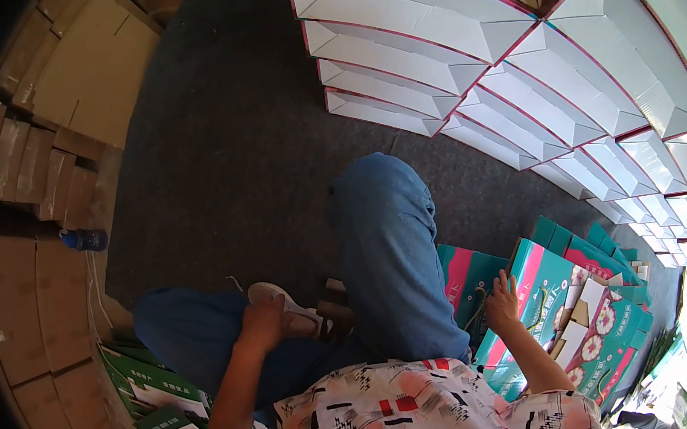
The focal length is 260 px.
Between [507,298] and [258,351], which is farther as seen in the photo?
[507,298]

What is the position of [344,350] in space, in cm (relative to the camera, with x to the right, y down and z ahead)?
(-0.1, 25.3, 44.4)

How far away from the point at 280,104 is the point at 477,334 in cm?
86.4

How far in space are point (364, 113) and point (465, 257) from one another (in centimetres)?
47.7

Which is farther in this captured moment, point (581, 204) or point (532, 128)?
point (581, 204)

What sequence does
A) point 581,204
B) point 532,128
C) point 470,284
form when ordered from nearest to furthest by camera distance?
point 532,128, point 470,284, point 581,204

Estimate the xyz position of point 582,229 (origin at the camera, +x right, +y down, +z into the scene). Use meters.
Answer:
(0.882, 0.047, 0.673)

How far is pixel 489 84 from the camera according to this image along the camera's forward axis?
1.460 ft

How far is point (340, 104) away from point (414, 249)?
547mm

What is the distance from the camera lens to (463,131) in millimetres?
682

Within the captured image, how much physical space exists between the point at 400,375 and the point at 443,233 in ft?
1.650

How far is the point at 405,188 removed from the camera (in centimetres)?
25.6

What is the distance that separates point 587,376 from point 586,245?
428 mm

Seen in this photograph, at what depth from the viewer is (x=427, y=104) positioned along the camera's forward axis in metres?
0.560

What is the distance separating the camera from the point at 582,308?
47.0 centimetres

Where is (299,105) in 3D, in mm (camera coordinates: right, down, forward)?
(-135, -328, 736)

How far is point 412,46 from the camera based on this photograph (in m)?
0.383

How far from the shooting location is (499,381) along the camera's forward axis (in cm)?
50.0

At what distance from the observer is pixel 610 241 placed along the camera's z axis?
1.657ft

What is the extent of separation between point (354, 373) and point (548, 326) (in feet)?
1.944

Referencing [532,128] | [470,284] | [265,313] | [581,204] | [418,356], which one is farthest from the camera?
[581,204]

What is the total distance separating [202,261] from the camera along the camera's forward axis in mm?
682

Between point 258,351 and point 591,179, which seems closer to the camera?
point 258,351
